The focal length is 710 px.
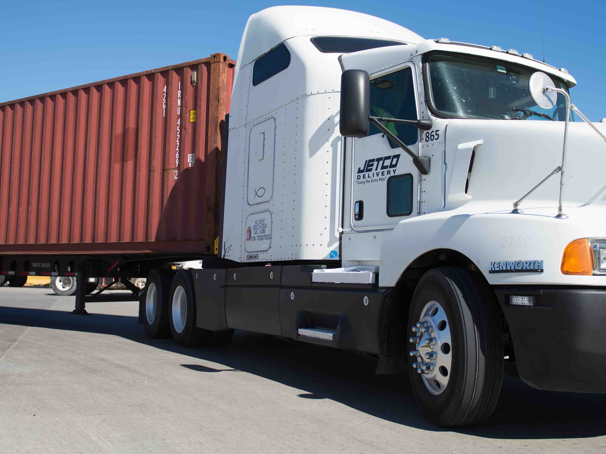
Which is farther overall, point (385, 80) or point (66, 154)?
point (66, 154)

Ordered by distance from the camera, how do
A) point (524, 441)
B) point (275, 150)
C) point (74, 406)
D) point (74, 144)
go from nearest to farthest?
point (524, 441) < point (74, 406) < point (275, 150) < point (74, 144)

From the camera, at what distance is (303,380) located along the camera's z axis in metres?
6.77

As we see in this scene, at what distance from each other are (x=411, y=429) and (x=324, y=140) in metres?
2.86

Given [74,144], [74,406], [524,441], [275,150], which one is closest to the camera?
[524,441]

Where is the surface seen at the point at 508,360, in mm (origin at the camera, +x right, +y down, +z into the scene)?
(1389, 900, 4725)

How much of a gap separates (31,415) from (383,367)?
2543mm

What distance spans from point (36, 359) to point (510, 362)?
5451mm

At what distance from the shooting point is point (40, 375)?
6.85m

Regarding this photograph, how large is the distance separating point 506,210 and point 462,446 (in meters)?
1.53

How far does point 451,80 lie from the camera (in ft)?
18.1

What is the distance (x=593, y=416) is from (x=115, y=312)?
544 inches

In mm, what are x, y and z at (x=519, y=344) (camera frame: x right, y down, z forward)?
(1317, 711, 4251)

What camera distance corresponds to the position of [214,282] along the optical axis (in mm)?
8375

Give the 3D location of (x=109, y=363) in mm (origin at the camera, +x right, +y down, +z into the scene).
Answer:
(-2070, 1463, 7730)

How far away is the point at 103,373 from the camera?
23.1 ft

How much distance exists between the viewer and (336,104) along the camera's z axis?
21.6 feet

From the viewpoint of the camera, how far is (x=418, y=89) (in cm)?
559

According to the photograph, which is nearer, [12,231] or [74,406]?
[74,406]

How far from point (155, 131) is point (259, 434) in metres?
6.18

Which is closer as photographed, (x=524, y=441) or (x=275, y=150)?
(x=524, y=441)

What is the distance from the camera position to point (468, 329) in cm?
447

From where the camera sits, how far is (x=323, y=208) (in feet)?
21.3
